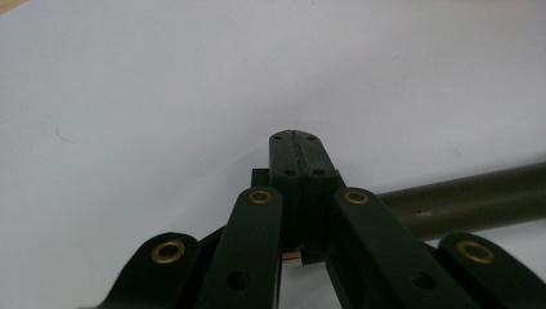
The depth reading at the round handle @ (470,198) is 8.7 centimetres.
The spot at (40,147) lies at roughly 13.8 centimetres from the camera.
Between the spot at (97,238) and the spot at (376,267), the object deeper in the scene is the spot at (97,238).
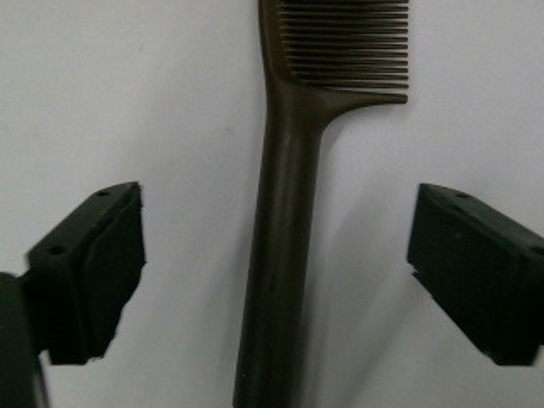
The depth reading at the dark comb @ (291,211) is 11.8 centimetres.
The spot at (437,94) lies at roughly 12.4 centimetres from the camera.
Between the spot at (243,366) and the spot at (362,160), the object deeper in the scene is the spot at (362,160).
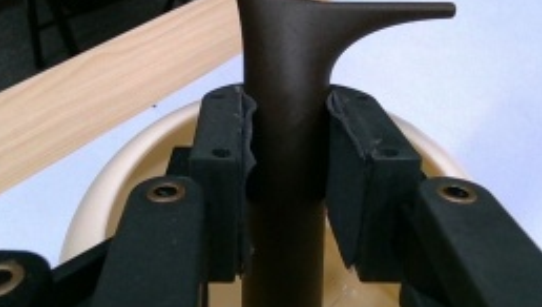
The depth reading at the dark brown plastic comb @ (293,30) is 9.6 centimetres.
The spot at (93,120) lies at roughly 27.6 centimetres from the camera.
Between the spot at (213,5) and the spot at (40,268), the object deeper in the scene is the spot at (213,5).
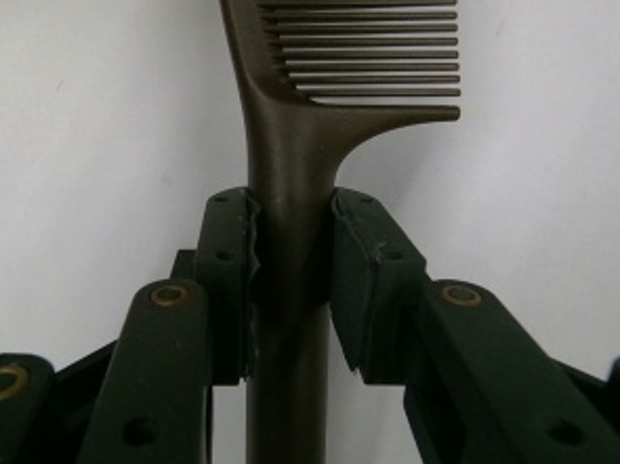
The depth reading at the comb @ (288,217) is 9.5 centimetres.
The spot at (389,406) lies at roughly 13.4 centimetres from the camera.
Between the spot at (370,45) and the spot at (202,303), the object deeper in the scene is the spot at (370,45).
